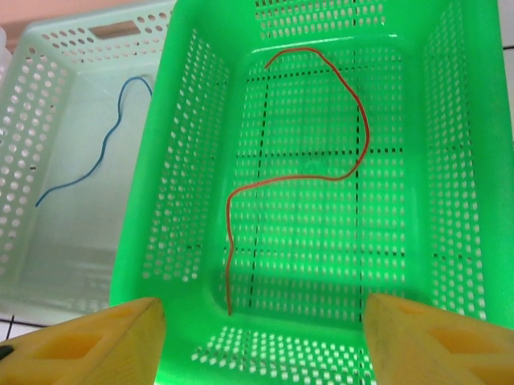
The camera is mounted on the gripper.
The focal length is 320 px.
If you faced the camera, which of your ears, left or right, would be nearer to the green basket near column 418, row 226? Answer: left
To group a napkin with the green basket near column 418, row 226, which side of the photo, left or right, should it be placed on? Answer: right
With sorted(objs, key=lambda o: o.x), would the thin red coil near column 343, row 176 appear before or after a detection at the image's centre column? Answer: after
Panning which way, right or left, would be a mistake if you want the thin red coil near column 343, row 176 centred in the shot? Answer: left
